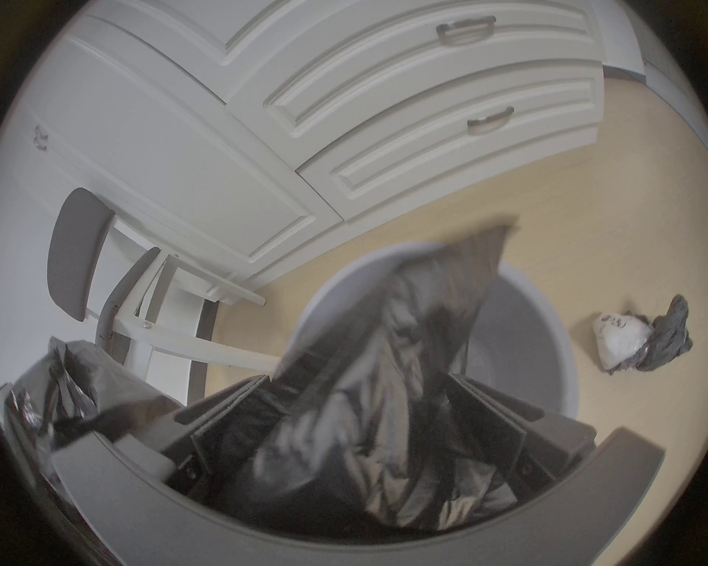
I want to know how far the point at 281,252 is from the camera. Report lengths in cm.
57.2 centimetres.
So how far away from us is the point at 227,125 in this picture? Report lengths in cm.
24.3 centimetres.
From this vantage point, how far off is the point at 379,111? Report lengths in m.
0.255 metres.
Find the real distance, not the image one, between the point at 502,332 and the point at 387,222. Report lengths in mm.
430 millimetres.
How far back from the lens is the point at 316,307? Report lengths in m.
0.187 metres.
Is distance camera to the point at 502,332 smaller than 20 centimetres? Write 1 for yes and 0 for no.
1
